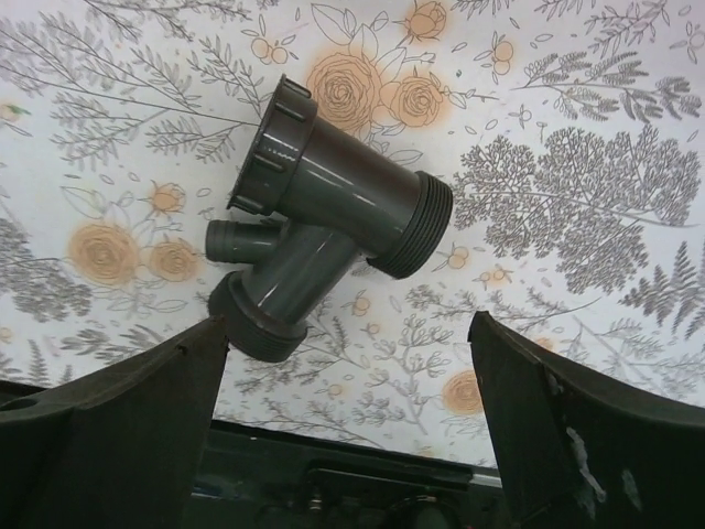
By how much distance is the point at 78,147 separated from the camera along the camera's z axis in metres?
0.238

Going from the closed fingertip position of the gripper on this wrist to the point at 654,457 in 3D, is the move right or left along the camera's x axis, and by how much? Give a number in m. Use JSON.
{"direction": "right", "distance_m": 0.042}

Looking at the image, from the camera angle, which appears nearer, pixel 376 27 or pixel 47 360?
pixel 376 27

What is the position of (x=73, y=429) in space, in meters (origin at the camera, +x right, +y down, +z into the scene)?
(-0.044, 0.025, 0.067)

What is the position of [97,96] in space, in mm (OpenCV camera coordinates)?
(-137, -92, 229)

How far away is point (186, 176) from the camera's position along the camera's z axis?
0.247 meters

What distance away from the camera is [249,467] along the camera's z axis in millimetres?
330

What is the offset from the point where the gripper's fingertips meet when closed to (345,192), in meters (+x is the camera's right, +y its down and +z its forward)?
(-0.002, -0.054, 0.045)

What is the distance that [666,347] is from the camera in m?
0.307

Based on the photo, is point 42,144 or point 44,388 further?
point 44,388

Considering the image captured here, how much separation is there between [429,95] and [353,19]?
0.182ft

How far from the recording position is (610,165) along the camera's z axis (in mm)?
256

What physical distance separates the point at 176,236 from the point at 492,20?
214mm

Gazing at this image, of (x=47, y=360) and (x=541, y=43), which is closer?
(x=541, y=43)

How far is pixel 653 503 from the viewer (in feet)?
0.201

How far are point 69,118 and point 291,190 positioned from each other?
0.464 feet

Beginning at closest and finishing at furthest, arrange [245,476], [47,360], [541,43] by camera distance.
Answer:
[541,43], [47,360], [245,476]

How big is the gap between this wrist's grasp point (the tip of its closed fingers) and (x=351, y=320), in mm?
138

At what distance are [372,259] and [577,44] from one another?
16.1cm

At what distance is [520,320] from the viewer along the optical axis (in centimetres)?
29.2

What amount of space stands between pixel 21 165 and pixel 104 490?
0.781 ft

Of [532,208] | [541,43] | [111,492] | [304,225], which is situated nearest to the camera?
[111,492]

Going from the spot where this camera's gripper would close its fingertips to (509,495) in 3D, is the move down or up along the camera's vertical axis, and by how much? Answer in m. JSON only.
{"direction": "down", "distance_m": 0.040}

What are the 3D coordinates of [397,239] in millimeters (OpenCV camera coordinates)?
(21, -14, 206)

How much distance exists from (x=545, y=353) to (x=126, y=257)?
0.803 feet

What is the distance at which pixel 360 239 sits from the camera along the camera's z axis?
20.9cm

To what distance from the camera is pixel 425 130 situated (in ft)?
0.799
